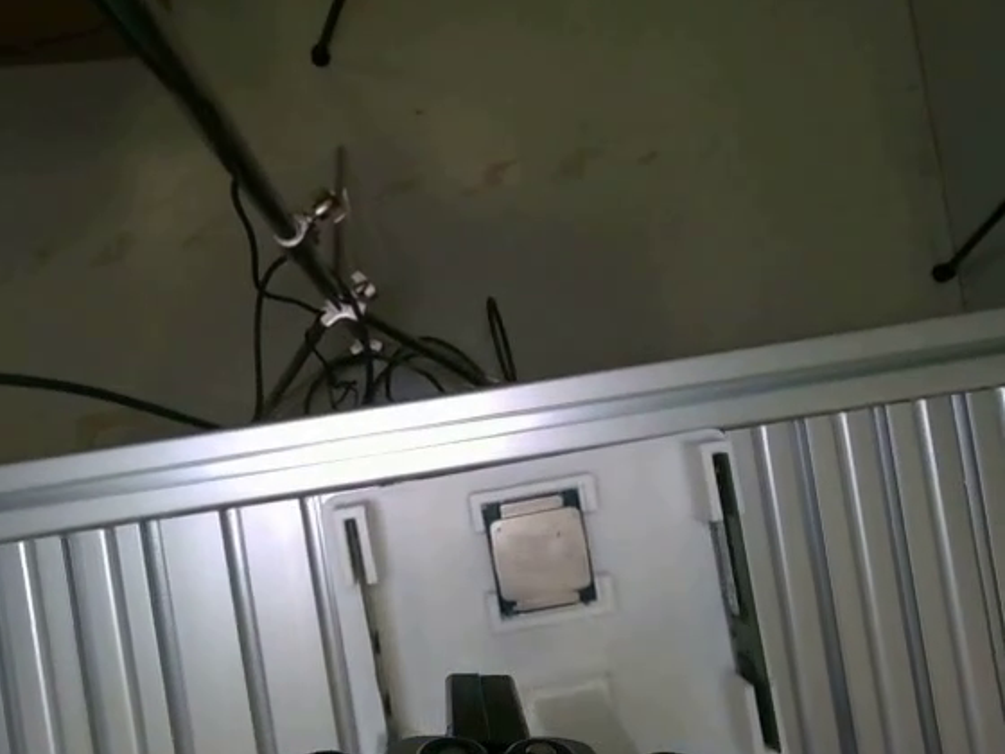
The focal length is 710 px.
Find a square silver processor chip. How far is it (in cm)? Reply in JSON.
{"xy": [541, 550], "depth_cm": 31.5}
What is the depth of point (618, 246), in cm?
119.5
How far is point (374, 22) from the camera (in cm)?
121.1
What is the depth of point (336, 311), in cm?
79.6
